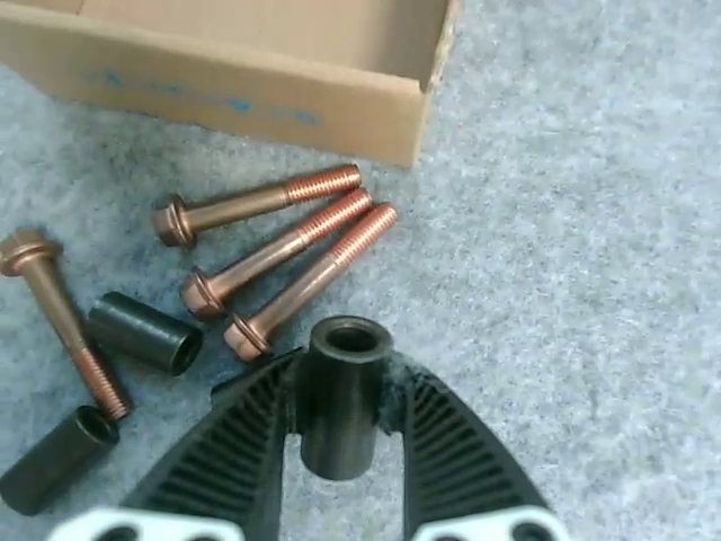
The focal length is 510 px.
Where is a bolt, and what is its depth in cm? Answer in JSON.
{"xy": [246, 335], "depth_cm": 16.9}
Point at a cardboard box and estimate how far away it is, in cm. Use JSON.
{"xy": [339, 76], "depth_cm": 14.1}
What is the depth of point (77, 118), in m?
0.201
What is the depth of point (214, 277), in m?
0.176
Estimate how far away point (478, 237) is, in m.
0.187
